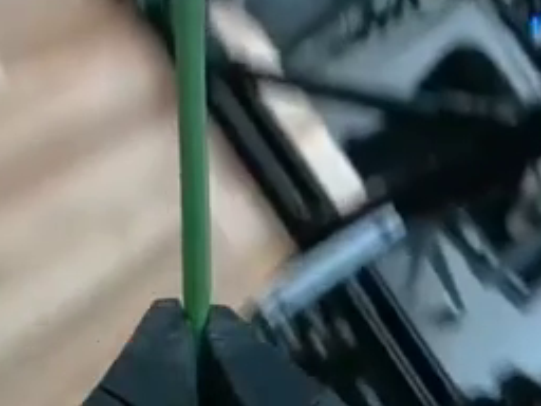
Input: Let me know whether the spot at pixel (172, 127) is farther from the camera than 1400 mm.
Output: No.
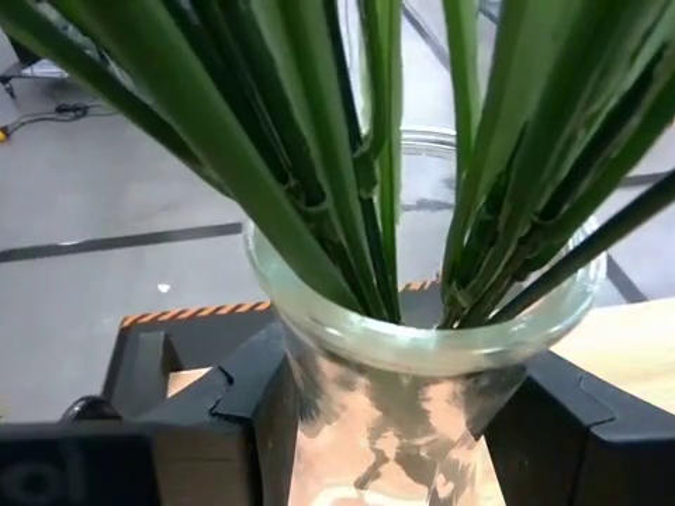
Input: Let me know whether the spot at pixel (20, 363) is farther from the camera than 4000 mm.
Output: No.
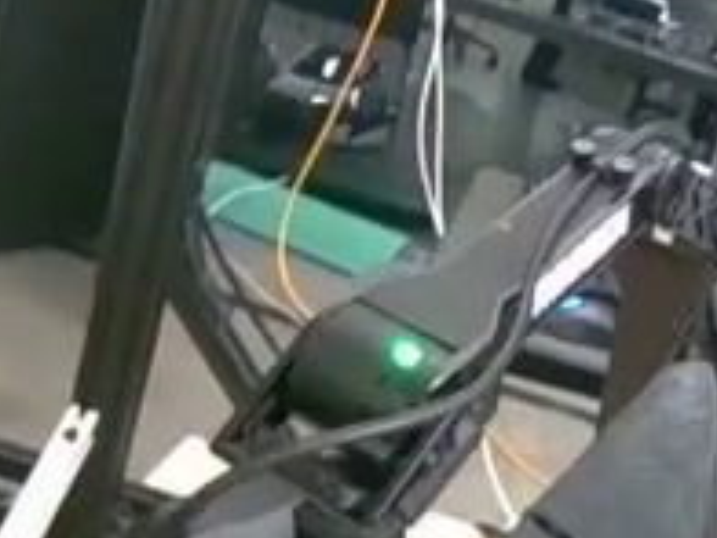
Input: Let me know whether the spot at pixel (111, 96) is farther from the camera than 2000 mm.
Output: Yes.
